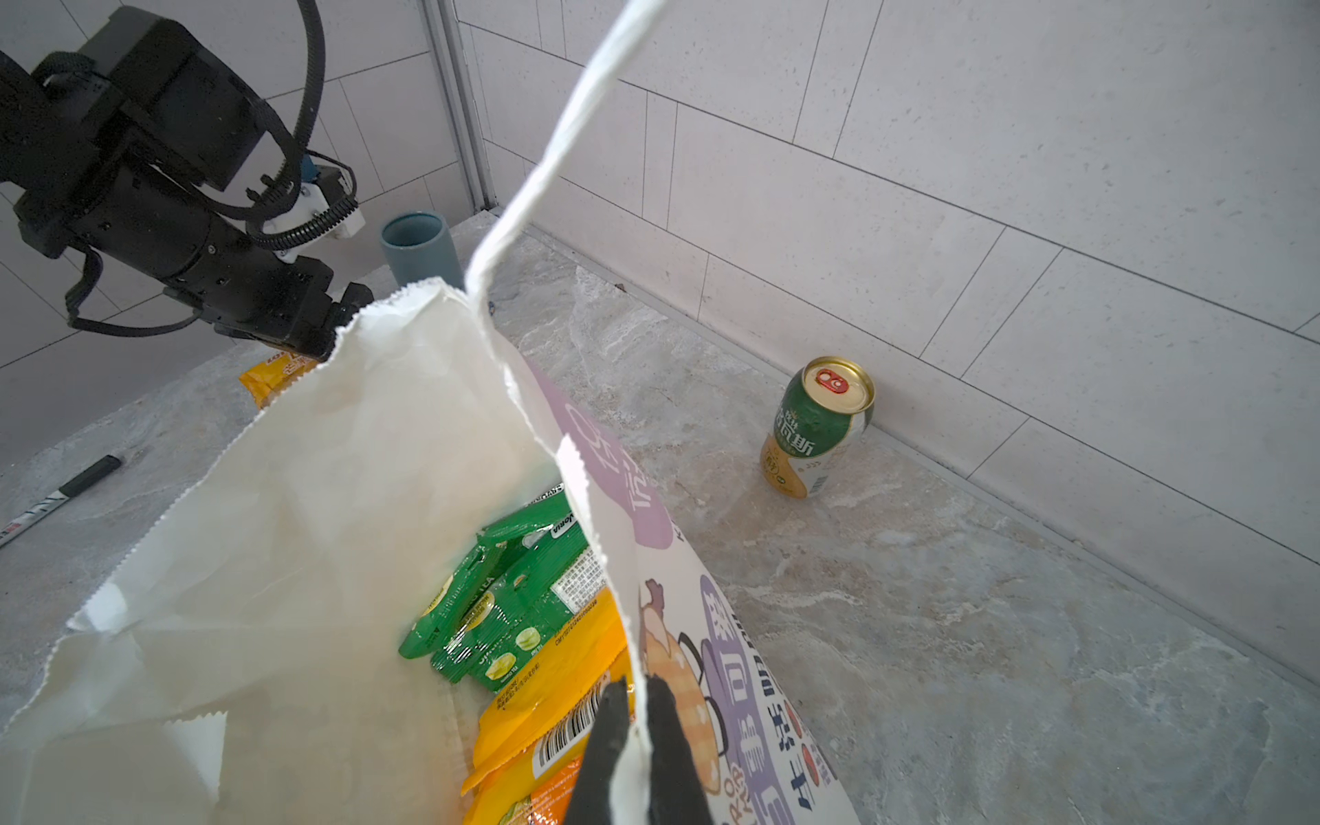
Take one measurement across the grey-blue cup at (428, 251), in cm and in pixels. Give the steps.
Physical size: about 7.4 cm
Opposite edges: (389, 264), (453, 244)
Apparent size = sqrt((453 - 389)^2 + (264 - 244)^2) = 67 px
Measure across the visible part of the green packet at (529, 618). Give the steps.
Physical size: about 5.2 cm
Opposite edges: (495, 583), (549, 639)
Apparent size = sqrt((549 - 495)^2 + (639 - 583)^2) = 78 px
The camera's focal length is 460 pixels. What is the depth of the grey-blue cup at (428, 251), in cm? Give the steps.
Depth = focal length * physical size / apparent size = 460 * 7.4 / 67 = 50.8 cm
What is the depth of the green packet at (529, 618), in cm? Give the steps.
Depth = focal length * physical size / apparent size = 460 * 5.2 / 78 = 30.7 cm
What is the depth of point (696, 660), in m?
0.113
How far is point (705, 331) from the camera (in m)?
0.551
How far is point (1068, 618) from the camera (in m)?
0.372
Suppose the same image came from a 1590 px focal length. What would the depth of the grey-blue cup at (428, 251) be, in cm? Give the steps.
Depth = focal length * physical size / apparent size = 1590 * 7.4 / 67 = 175.6 cm
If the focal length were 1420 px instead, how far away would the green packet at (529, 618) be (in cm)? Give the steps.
Depth = focal length * physical size / apparent size = 1420 * 5.2 / 78 = 94.7 cm
